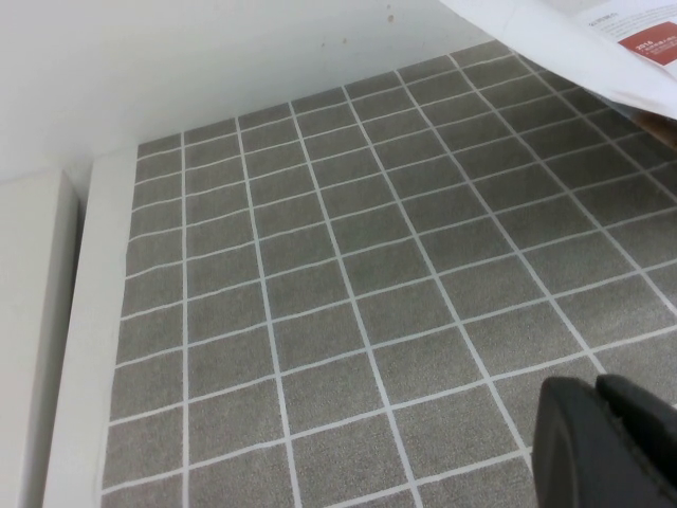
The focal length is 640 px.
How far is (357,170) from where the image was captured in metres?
0.49

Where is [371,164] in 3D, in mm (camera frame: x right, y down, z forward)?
(29, -77, 497)

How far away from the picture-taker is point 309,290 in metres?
0.40

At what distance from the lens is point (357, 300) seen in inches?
15.17

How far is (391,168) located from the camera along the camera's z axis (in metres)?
0.49

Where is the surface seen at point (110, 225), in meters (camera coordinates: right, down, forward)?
(-0.178, -0.030, 0.512)

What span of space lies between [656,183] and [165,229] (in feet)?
1.12

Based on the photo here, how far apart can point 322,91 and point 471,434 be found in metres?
0.41

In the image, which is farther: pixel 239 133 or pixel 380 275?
pixel 239 133

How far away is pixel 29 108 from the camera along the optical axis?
0.57 m

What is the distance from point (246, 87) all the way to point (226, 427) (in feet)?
1.20

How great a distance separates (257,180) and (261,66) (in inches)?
5.35

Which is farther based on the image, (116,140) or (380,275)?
(116,140)

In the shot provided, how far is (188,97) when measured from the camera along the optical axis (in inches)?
23.30

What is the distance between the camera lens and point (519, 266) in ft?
1.25

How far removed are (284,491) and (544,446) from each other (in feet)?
0.69

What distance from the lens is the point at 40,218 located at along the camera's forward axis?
54.9cm

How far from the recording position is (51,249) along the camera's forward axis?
510 millimetres

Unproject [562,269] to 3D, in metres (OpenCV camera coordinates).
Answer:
(0.133, 0.004, 0.373)

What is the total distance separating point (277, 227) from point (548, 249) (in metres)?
0.18

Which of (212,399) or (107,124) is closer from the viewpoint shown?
(212,399)
